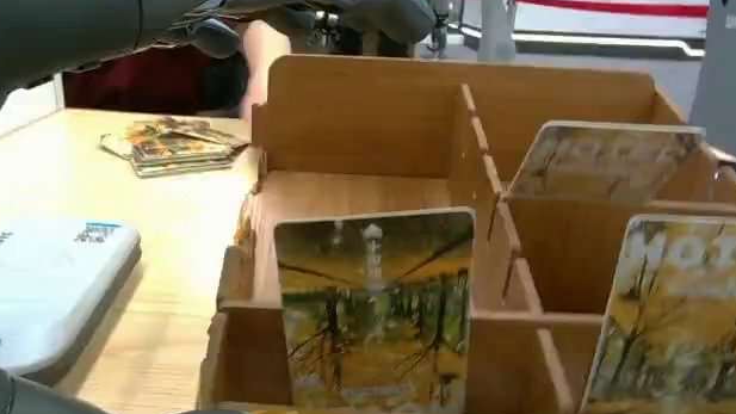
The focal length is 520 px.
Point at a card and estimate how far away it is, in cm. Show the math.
Position in the image: (371, 269)
Opposite edges: (284, 311), (468, 311)
Size in pixels = 468 − 284 = 184 px
Actual size ≈ 5.3 cm
Distance = focal length × actual size / size in pixels = 520 × 5.3 / 184 = 15.0 cm
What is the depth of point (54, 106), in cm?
64.5
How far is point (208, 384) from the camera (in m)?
0.14
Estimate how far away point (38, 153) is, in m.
0.51
